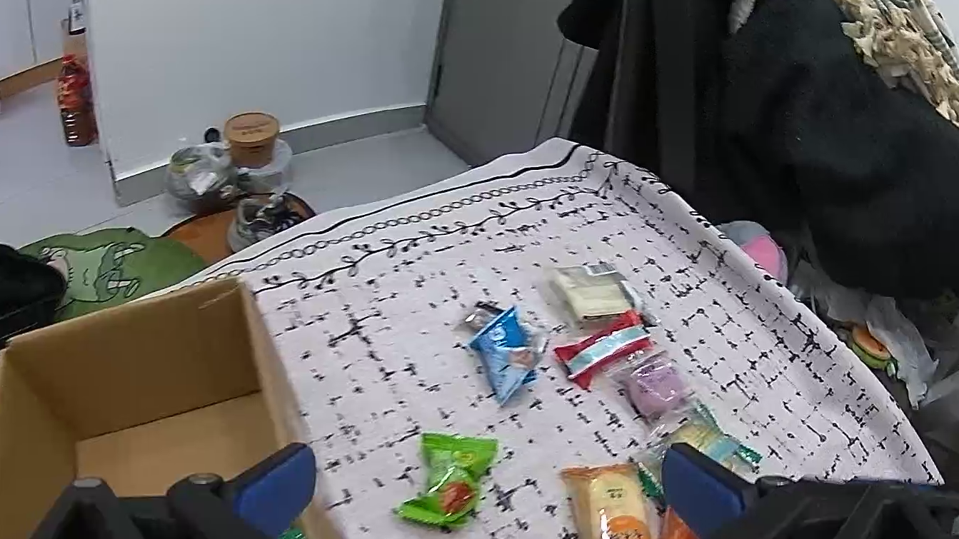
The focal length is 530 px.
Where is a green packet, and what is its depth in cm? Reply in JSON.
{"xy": [458, 464], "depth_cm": 28.4}
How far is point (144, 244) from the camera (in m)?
0.982
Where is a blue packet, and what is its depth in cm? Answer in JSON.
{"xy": [505, 348], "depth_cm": 33.9}
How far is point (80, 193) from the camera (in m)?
1.053
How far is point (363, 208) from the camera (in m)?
0.467
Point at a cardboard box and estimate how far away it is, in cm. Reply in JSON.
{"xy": [148, 393], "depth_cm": 26.5}
